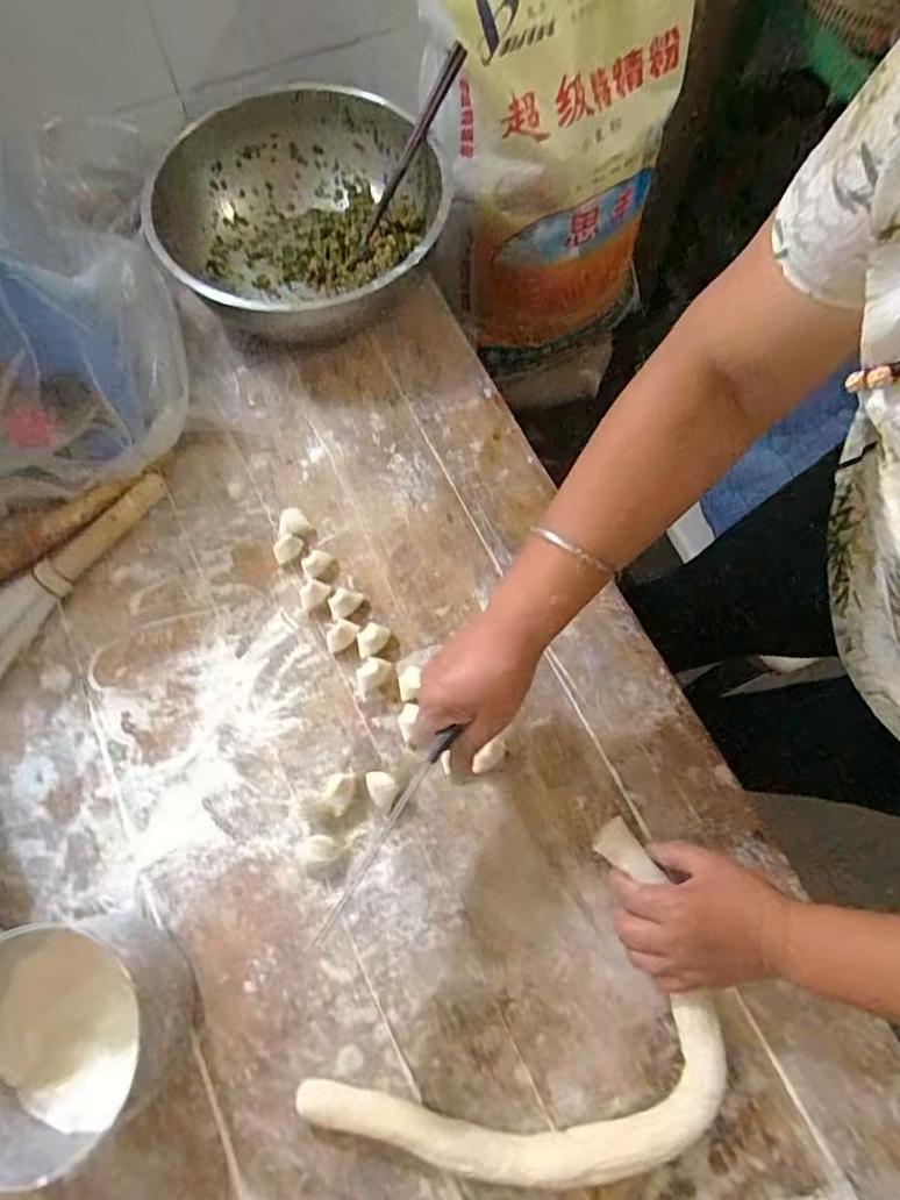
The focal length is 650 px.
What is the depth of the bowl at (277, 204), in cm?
70.5
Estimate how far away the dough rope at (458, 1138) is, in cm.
46.7
